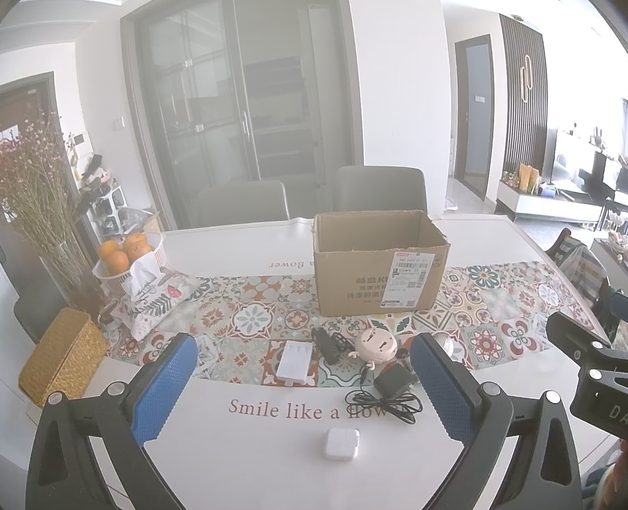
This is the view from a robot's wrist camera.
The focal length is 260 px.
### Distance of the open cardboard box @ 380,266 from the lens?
16.6in

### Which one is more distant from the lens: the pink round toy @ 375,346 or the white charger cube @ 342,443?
the pink round toy

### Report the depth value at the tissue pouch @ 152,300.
19.3in

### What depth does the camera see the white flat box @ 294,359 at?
16.0in

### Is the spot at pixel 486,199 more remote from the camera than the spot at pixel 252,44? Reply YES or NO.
YES

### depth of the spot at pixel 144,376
2.7in

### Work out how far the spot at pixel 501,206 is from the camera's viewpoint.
90.7in

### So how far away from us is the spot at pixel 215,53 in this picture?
48.1in

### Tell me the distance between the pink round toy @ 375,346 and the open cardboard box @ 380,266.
5.2in

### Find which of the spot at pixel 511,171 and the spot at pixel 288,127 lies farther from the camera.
the spot at pixel 288,127

